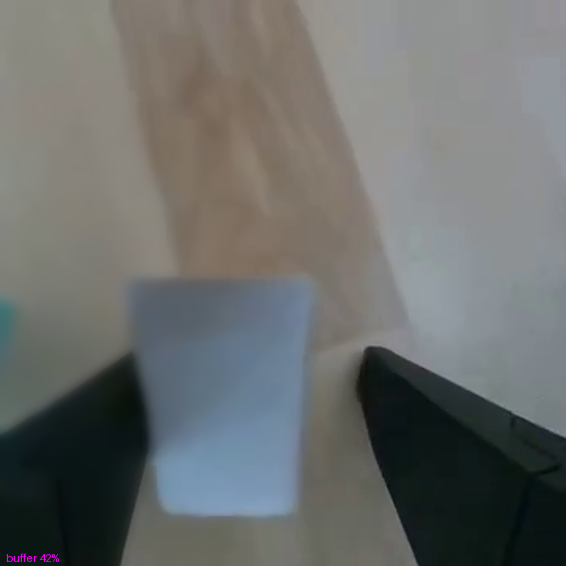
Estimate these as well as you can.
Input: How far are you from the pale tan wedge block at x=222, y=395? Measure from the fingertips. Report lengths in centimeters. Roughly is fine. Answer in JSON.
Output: {"result_cm": 2}
